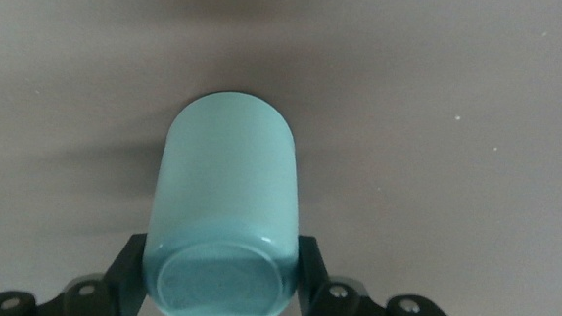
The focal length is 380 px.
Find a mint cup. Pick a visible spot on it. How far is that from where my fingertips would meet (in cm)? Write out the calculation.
Where the fingertips would meet: pixel (226, 254), depth ~ 16.4 cm
Mint cup: pixel (221, 249), depth ~ 12.4 cm
Ahead = object depth - fingertip depth = 12.4 - 16.4 = -4.0 cm
Right of the fingertips ~ 0.1 cm
Down from the fingertips ~ -1.6 cm
Straight-line distance = sqrt(ahead**2 + right**2 + down**2) = sqrt((-4.0)**2 + 0.1**2 + (-1.6)**2) = 4.3 cm
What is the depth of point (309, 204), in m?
0.22
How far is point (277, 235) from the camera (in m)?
0.13
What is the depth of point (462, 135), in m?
0.20
